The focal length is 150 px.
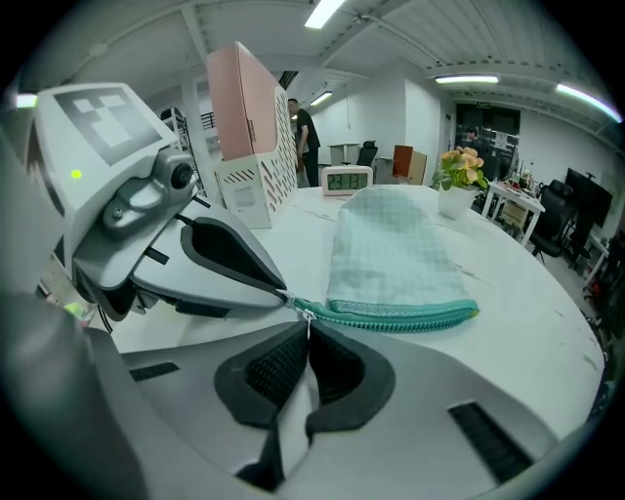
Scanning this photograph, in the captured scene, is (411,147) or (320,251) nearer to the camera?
(320,251)

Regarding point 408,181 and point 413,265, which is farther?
point 408,181

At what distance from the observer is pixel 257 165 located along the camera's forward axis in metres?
0.198

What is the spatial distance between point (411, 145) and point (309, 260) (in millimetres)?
3525

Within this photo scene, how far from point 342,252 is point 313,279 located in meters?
0.042

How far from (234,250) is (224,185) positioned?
0.560 feet

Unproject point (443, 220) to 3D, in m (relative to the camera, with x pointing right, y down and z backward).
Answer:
(0.268, -0.055, -0.237)

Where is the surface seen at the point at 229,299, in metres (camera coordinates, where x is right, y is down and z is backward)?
(-0.047, 0.029, -0.075)

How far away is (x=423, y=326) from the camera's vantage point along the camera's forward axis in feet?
0.289

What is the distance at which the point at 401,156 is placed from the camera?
2316 mm

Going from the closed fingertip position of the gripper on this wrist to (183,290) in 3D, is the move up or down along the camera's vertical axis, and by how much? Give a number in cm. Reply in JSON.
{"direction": "up", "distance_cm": 3.3}

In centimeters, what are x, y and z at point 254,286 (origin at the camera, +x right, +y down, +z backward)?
(-3.9, 2.7, -9.5)

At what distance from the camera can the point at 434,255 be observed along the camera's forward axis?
0.132 m

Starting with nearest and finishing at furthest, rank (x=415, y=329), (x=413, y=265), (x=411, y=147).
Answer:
1. (x=415, y=329)
2. (x=413, y=265)
3. (x=411, y=147)

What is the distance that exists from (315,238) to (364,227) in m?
0.078

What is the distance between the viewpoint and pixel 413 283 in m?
0.112

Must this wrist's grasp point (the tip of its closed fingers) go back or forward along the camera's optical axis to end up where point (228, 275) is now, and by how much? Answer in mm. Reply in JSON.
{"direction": "back", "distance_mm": 24}

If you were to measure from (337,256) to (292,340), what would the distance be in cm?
8.8

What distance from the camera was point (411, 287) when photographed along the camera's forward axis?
10.9 cm

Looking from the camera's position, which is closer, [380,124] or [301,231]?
[301,231]

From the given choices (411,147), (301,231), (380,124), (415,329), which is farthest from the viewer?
(380,124)

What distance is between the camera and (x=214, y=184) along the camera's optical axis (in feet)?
7.618

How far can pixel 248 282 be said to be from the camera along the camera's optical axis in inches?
3.66

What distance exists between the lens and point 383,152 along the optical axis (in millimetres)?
2686

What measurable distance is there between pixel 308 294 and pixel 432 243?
14.9 centimetres

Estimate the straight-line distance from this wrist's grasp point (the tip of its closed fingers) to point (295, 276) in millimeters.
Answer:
59

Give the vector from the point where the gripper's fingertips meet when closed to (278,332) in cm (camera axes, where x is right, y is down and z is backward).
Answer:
(-1.4, 0.3, 1.9)
